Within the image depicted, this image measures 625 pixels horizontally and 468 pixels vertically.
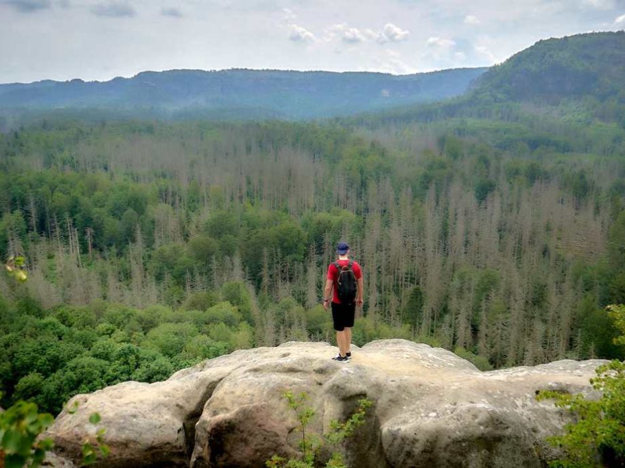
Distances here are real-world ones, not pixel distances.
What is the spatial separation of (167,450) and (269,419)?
12.1 feet

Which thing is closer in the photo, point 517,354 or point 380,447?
point 380,447

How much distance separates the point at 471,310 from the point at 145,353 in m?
42.5

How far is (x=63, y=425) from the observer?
15163 millimetres

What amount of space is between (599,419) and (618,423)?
432mm

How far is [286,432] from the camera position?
13.8 m

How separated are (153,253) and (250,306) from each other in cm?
2827

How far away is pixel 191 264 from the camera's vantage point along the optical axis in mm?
74556

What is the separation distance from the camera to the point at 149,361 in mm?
33467

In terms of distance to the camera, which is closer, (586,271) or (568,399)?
(568,399)

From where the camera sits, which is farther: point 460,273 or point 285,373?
point 460,273

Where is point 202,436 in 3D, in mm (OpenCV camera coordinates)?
(-3174, 5856, 14437)

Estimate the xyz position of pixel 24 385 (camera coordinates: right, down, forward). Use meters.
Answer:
(-18.00, 9.48, 31.04)

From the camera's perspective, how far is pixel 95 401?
16.1 meters

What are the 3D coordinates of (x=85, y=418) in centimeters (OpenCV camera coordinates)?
(-703, 572, 1542)

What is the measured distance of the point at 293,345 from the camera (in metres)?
20.8

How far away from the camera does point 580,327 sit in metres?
55.3

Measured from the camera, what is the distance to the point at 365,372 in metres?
14.8

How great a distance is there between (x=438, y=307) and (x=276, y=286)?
23.5 m

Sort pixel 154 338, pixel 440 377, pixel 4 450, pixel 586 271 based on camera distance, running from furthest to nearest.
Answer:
pixel 586 271
pixel 154 338
pixel 440 377
pixel 4 450

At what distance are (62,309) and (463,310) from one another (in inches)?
1660

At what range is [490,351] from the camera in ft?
182

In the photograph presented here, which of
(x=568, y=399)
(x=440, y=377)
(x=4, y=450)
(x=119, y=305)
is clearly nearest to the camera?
(x=4, y=450)
